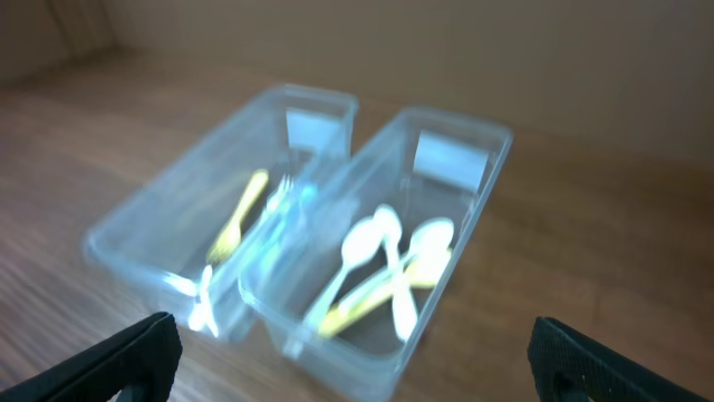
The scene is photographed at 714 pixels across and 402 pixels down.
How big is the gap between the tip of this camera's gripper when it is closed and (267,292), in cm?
23.4

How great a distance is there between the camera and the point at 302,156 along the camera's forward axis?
53.9cm

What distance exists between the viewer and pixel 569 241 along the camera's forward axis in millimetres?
414

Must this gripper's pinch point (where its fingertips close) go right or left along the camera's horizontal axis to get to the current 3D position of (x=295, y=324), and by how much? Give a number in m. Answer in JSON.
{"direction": "left", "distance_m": 0.038}

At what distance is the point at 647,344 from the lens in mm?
322

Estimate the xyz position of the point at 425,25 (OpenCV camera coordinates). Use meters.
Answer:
(0.113, -0.273, 0.564)

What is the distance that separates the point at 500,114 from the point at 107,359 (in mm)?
629

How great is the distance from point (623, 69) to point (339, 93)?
450 millimetres

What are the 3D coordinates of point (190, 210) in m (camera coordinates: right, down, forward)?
(-0.181, 0.012, 0.399)

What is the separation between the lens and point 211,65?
80.8 centimetres

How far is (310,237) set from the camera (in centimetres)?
34.9

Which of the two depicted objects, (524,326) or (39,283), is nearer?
(524,326)

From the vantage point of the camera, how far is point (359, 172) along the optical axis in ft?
1.30

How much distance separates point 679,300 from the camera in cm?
35.5

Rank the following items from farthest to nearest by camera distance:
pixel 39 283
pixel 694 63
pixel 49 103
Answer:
pixel 49 103 → pixel 694 63 → pixel 39 283

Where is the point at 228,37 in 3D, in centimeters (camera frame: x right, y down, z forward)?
(-26.3, -34.0, 75.5)

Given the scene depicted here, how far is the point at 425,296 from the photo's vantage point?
0.35m

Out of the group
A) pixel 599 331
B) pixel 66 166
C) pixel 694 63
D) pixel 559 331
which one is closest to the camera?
pixel 559 331

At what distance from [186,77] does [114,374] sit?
807mm

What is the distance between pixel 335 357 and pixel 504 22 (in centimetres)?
50.7

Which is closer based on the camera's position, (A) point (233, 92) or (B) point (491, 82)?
(B) point (491, 82)

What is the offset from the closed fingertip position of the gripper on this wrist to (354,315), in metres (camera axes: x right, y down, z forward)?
(0.001, 0.071, 0.236)

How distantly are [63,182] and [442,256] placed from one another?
522 millimetres

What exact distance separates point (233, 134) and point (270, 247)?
0.633ft

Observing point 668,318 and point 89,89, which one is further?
point 89,89

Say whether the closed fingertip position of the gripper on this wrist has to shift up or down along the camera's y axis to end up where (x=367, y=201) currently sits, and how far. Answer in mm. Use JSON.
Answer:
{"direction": "up", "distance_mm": 33}

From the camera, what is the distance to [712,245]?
407 millimetres
